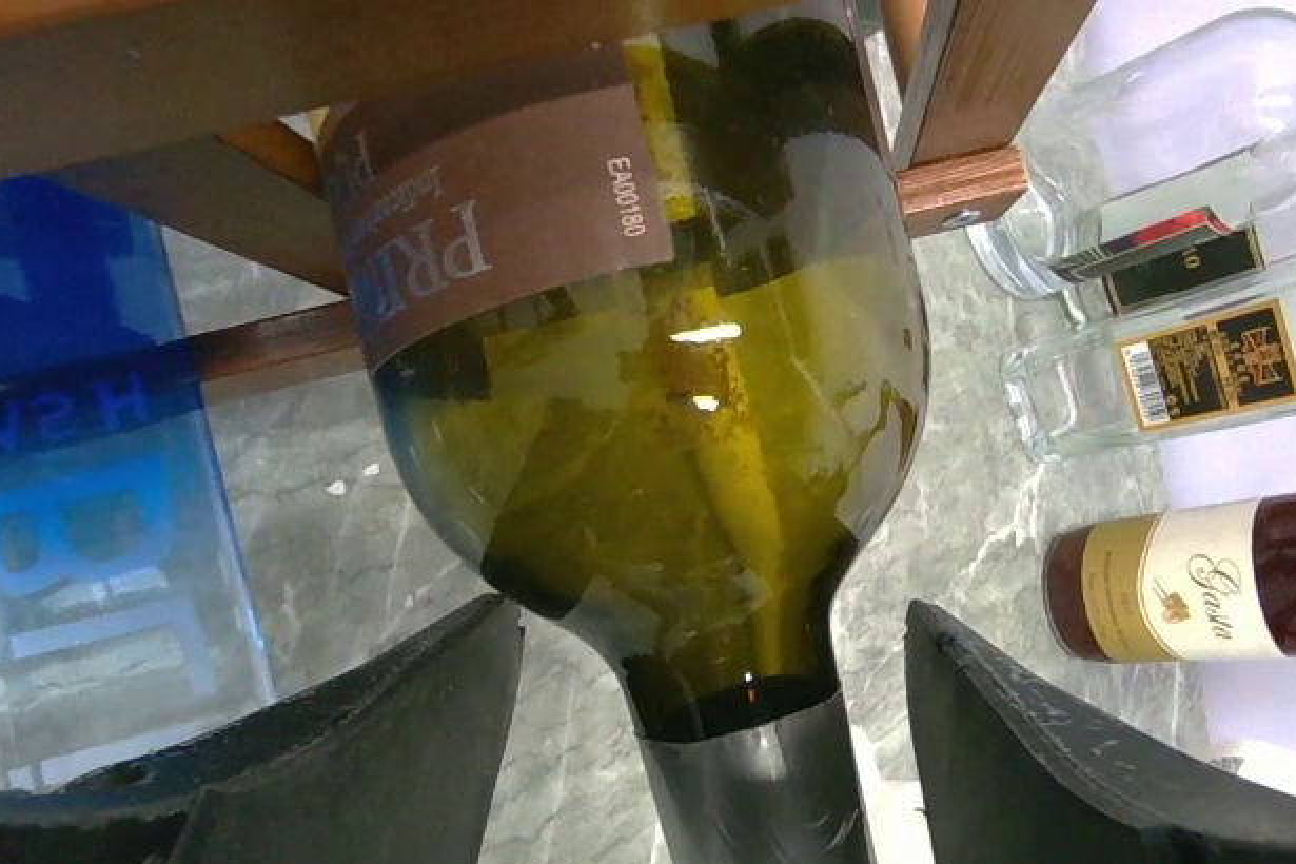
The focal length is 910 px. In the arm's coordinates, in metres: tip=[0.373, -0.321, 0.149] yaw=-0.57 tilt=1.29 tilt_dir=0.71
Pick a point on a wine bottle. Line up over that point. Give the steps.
Wine bottle: pixel (629, 251)
Going straight down, the gripper lands at: (380, 674)
Gap right in the picture ~ -0.053 m (measured parallel to the ground, though from here the point appears right of the landing spot)
Gap up in the picture ~ 0.025 m
Picture right, in the arm's axes = (cos(yaw), sin(yaw)) = (cos(-0.57), sin(-0.57)) = (0.842, -0.540)
Picture up, in the arm's axes = (-sin(yaw), cos(yaw)) = (0.540, 0.842)
Move = gap right * picture right + gap up * picture up = -0.053 * (0.842, -0.540) + 0.025 * (0.540, 0.842) = (-0.031, 0.050) m
Target = tip + move = (0.373, -0.321) + (-0.031, 0.050) = (0.342, -0.271) m
Distance to move = sqrt((-0.031)**2 + 0.050**2) = 0.059 m
Already lined up (within 0.02 m)? 0.059 >= 0.02, so no
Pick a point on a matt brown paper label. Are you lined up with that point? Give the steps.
Matt brown paper label: pixel (492, 178)
Going straight down, the gripper lands at: (380, 674)
Gap right in the picture ~ -0.064 m (measured parallel to the ground, though from here the point appears right of the landing spot)
Gap up in the picture ~ 0.030 m
Picture right, in the arm's axes = (cos(yaw), sin(yaw)) = (cos(-0.57), sin(-0.57)) = (0.842, -0.540)
Picture up, in the arm's axes = (-sin(yaw), cos(yaw)) = (0.540, 0.842)
Move = gap right * picture right + gap up * picture up = -0.064 * (0.842, -0.540) + 0.030 * (0.540, 0.842) = (-0.038, 0.060) m
Target = tip + move = (0.373, -0.321) + (-0.038, 0.060) = (0.335, -0.261) m
Distance to move = sqrt((-0.038)**2 + 0.060**2) = 0.071 m
Lined up (within 0.02 m)? 0.071 >= 0.02, so no
